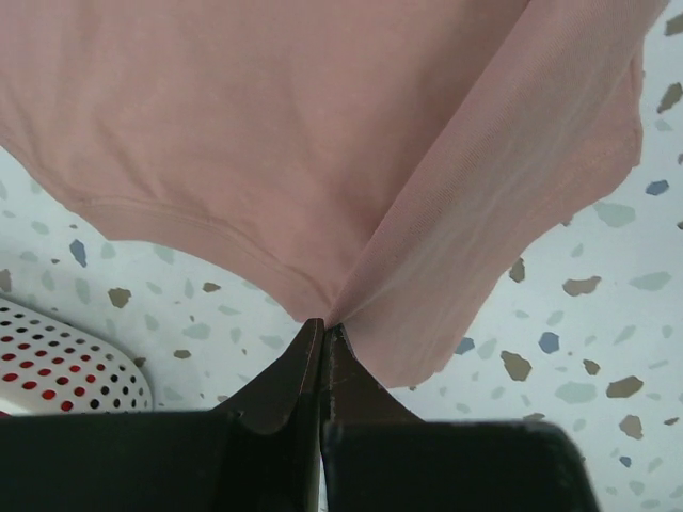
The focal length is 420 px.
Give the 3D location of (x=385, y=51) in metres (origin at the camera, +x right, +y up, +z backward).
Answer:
(0.017, 0.097, -0.194)

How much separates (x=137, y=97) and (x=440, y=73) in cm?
15.9

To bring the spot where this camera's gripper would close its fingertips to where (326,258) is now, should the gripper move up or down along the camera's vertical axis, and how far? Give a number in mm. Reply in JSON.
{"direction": "up", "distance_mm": 25}

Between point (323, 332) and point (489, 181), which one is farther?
point (489, 181)

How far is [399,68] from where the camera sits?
0.642 feet

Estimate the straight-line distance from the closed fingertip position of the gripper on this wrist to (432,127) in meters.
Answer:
0.116

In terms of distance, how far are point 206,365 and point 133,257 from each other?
9.1 cm

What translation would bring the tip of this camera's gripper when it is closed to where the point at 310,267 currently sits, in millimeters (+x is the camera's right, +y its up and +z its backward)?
(-15, 20, -101)

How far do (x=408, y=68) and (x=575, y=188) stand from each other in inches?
3.99

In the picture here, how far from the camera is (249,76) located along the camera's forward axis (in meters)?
0.208

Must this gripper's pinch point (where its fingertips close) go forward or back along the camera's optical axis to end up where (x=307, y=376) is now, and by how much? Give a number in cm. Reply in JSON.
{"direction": "back", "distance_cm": 5.5}

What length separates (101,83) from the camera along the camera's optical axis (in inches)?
8.72

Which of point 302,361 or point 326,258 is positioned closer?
point 302,361

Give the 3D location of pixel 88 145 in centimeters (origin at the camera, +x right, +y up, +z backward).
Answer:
(-15.1, 6.6, -23.8)

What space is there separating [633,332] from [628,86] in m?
0.137

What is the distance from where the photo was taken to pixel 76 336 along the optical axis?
0.285m

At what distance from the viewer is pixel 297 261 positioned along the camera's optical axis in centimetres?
24.9

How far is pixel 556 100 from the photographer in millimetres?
172

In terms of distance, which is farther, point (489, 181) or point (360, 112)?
point (360, 112)

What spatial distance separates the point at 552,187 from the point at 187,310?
0.234 meters

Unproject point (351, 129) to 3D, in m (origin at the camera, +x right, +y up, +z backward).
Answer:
(0.002, 0.066, -0.211)

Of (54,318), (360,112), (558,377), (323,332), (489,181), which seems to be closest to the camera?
(323,332)

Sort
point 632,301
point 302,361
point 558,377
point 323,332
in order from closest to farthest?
1. point 302,361
2. point 323,332
3. point 632,301
4. point 558,377

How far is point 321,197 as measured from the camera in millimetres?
229

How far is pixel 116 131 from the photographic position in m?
0.232

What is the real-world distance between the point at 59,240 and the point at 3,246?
46 millimetres

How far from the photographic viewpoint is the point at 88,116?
0.757ft
